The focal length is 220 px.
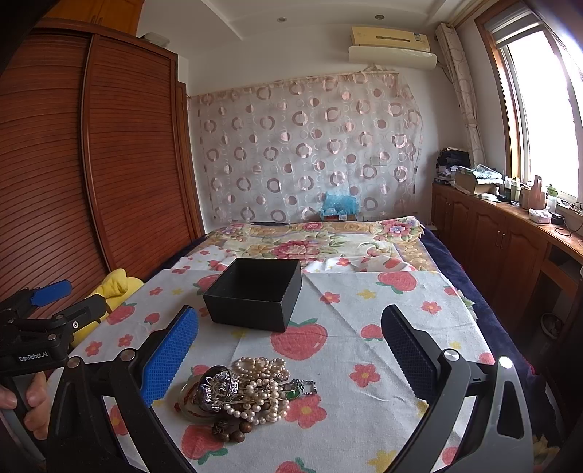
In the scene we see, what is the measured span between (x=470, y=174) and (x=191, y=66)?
297.7 centimetres

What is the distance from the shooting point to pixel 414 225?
4.212ft

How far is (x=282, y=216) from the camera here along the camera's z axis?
232.0cm

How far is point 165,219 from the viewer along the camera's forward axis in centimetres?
118.5

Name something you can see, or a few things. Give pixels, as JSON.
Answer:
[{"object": "empty black box", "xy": [257, 295]}]

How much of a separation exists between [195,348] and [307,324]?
17.4cm

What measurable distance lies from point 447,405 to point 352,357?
0.24 metres

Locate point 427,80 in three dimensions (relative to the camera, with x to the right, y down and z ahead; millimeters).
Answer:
(1376, -1661, 1469)

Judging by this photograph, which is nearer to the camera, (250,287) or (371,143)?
(250,287)

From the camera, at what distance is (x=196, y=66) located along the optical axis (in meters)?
1.78

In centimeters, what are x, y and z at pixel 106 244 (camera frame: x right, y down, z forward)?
(-81.8, -0.2, 74.9)

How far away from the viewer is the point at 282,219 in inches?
91.77

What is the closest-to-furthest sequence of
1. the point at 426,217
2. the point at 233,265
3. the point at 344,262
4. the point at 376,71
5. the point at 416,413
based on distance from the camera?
the point at 416,413 < the point at 233,265 < the point at 344,262 < the point at 376,71 < the point at 426,217

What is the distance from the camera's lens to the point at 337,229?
4.730 feet

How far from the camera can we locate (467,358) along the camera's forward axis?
19.7cm

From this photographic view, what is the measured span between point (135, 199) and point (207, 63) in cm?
200.1

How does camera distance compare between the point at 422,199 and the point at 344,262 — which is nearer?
the point at 344,262

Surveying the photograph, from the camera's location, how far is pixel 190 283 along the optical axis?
0.47m
